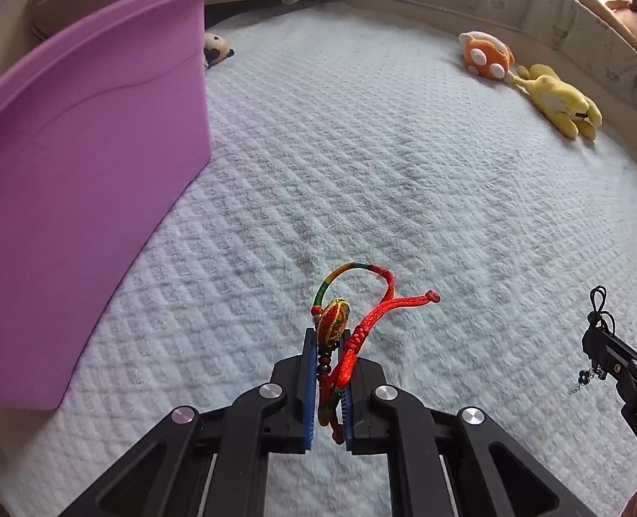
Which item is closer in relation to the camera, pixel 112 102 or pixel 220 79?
pixel 112 102

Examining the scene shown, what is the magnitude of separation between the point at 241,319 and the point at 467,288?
0.558 ft

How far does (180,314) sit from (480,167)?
0.333m

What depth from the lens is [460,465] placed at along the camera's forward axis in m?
0.055

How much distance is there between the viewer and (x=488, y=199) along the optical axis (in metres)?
0.248

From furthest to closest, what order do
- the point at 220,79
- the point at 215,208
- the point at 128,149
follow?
1. the point at 220,79
2. the point at 215,208
3. the point at 128,149

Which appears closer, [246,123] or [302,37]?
[246,123]

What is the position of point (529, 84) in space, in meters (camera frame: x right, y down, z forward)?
(0.467, -0.398, 0.406)

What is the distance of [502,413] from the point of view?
15.0 centimetres

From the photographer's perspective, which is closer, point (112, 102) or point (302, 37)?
point (112, 102)

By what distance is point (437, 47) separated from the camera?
0.521m

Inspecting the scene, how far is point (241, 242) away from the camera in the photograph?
213mm

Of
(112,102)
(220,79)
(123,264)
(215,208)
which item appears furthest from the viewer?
(220,79)

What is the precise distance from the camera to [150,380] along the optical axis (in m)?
0.157

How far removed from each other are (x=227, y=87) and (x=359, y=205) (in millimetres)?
283

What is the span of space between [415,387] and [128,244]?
9.24 inches

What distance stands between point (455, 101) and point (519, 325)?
34.8 cm

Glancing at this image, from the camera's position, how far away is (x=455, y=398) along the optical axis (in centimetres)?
15.8

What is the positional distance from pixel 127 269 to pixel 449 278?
26.1cm

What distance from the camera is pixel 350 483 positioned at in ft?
0.429

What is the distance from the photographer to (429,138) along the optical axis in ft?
0.942

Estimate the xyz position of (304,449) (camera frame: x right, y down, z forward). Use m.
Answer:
(-0.004, 0.053, 0.066)

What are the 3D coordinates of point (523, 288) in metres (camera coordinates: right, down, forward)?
(0.181, 0.025, 0.201)
